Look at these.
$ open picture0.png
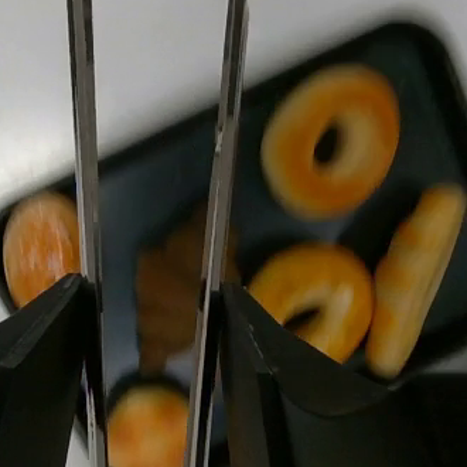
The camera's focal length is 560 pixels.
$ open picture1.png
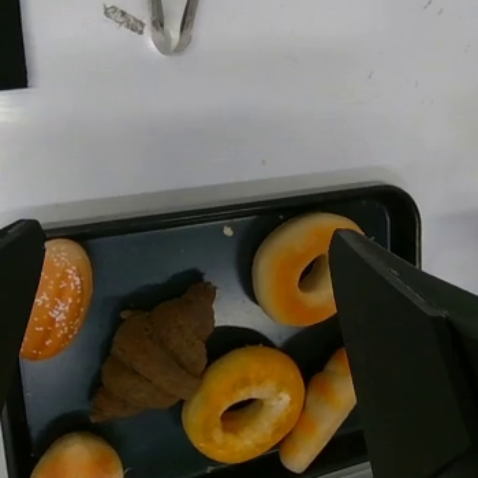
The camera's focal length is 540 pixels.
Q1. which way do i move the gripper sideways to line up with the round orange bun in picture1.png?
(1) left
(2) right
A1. 1

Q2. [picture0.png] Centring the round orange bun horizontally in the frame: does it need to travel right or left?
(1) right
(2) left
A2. 1

